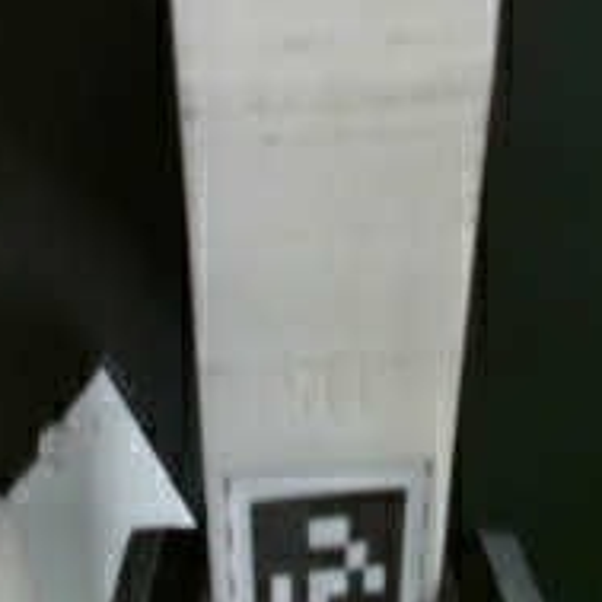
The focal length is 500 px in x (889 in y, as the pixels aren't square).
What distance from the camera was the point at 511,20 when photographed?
0.450 ft

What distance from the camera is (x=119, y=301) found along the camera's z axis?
95 mm

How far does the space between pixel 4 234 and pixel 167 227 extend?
2.7cm

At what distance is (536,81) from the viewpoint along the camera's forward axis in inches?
5.98

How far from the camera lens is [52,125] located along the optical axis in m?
0.08

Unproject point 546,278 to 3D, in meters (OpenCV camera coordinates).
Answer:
(0.092, -0.005, 0.192)

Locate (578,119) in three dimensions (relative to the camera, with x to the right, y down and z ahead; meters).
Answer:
(0.093, -0.034, 0.171)

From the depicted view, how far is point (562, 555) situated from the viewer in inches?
12.29

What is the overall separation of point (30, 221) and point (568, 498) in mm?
288

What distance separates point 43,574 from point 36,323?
34mm

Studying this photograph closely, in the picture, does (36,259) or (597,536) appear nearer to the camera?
(36,259)

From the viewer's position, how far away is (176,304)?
10.3 centimetres

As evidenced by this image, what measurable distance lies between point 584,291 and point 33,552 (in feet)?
0.69

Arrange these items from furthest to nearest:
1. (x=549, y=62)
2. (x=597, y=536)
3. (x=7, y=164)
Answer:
(x=597, y=536) > (x=549, y=62) > (x=7, y=164)

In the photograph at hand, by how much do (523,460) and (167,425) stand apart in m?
0.18

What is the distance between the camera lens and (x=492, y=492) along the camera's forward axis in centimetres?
22.3

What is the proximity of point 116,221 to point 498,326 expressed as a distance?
139mm

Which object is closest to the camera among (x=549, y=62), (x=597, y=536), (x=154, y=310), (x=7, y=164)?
(x=7, y=164)

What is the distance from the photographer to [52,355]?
0.299 ft

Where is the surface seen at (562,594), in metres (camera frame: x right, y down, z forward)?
(0.171, 0.108, 0.337)

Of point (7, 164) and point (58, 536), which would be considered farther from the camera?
point (58, 536)

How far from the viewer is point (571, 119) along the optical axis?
169 millimetres

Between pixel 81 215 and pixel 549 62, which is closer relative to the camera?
pixel 81 215
